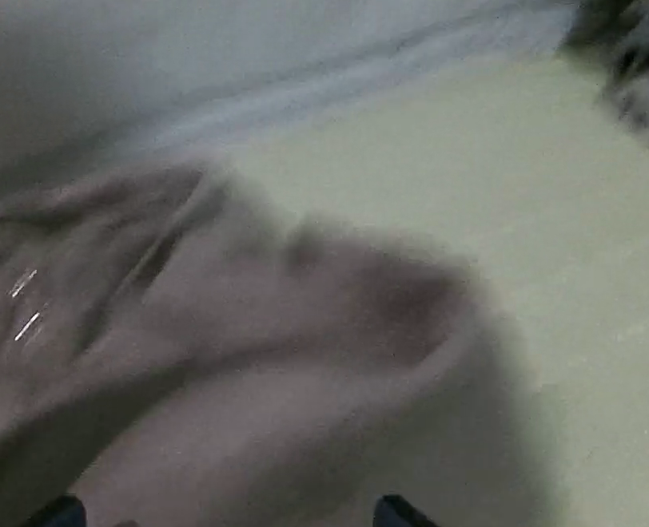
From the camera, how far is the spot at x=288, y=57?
43.1 cm
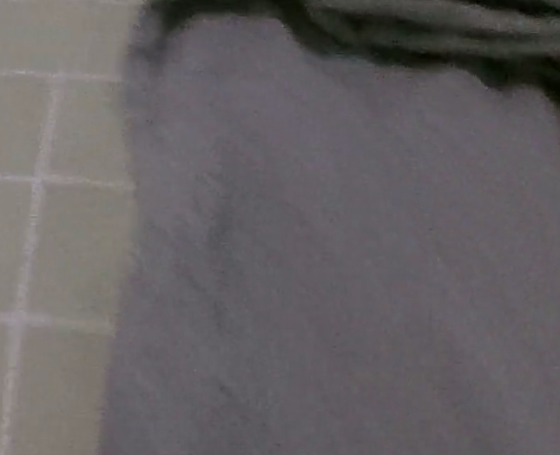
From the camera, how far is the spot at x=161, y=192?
19.5 cm
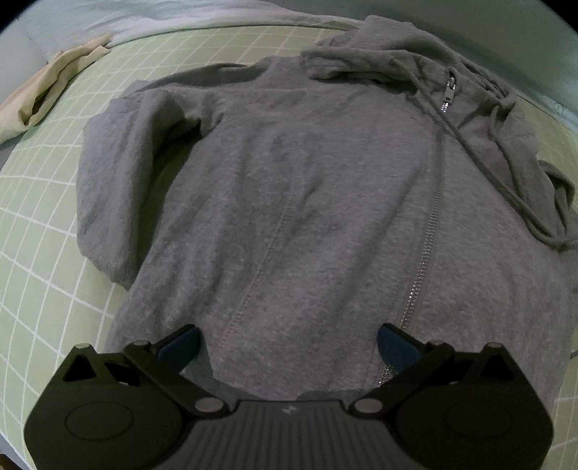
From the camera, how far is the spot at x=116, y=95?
23.0 cm
